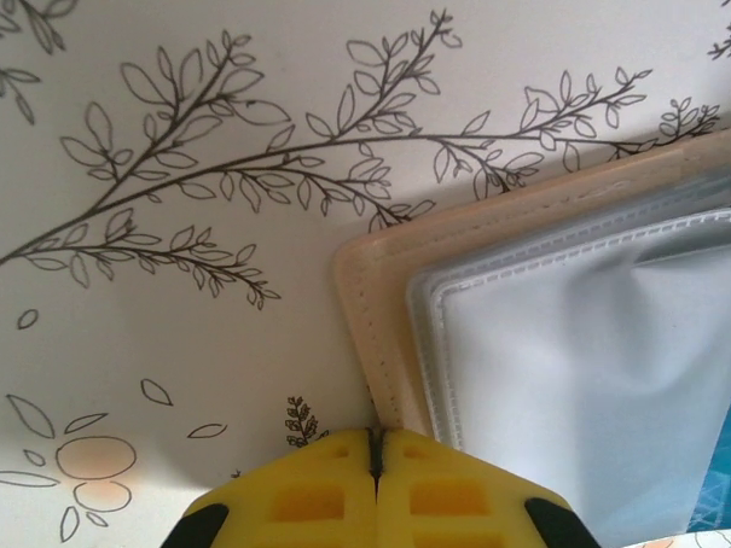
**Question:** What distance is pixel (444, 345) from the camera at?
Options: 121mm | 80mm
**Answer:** 80mm

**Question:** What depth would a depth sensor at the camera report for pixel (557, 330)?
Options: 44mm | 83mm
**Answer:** 83mm

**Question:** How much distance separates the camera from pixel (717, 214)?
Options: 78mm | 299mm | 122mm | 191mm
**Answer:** 78mm

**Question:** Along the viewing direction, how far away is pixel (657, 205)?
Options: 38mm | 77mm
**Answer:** 77mm

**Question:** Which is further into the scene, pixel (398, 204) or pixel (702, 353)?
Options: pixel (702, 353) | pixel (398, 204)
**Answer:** pixel (702, 353)

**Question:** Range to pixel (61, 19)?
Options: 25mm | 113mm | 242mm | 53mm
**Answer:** 53mm

